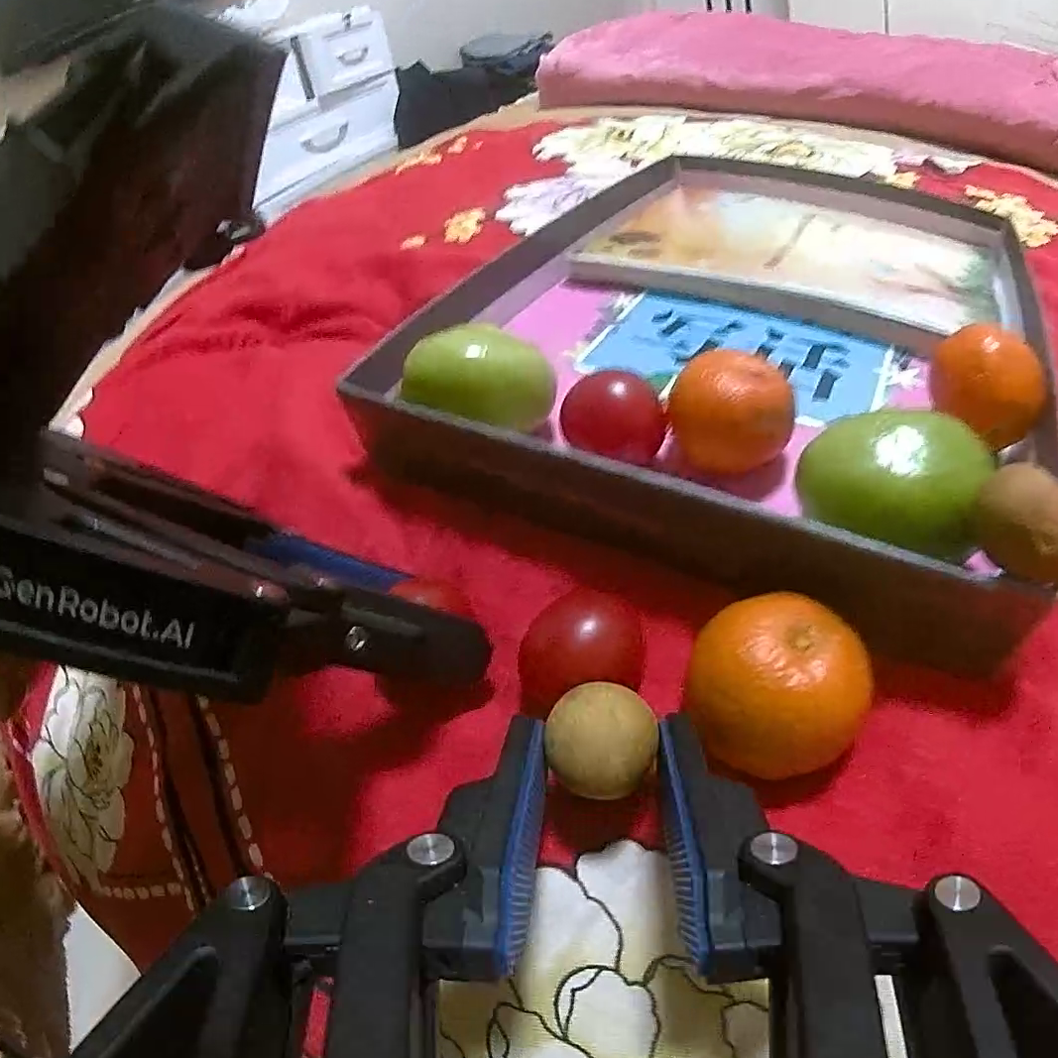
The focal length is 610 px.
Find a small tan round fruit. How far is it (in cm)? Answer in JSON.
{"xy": [601, 740], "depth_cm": 11.1}
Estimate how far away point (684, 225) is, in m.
0.293
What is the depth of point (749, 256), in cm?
25.9
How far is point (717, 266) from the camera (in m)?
0.251
